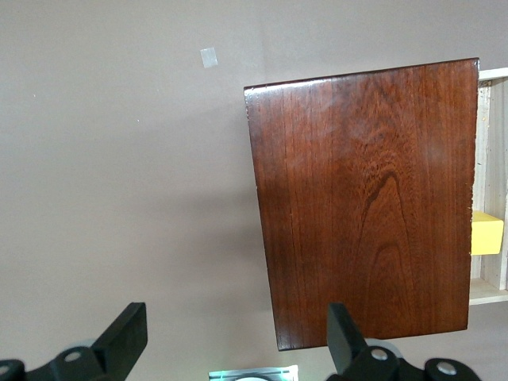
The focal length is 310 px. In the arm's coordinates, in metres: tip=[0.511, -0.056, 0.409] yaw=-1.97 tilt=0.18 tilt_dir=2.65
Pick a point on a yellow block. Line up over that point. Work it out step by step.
Yellow block: pixel (486, 233)
Going straight down, the gripper lands at: (254, 169)
Offset right in the picture ≈ 0.323 m
Offset up in the picture ≈ -0.066 m
Picture right, in the arm's axes = (cos(yaw), sin(yaw)) = (cos(-1.97), sin(-1.97)) = (-0.389, -0.921)
Picture up, in the arm's axes = (-sin(yaw), cos(yaw)) = (0.921, -0.389)
Move = offset right × picture right + offset up × picture up = 0.323 × (-0.389, -0.921) + (-0.066) × (0.921, -0.389) = (-0.186, -0.272) m
Target = tip + move = (0.511, -0.056) + (-0.186, -0.272) = (0.325, -0.328) m
Length of the move = √((-0.186)² + (-0.272)²) = 0.330 m
Lined up to begin with (within 0.02 m)? 0.330 ≥ 0.02, so no
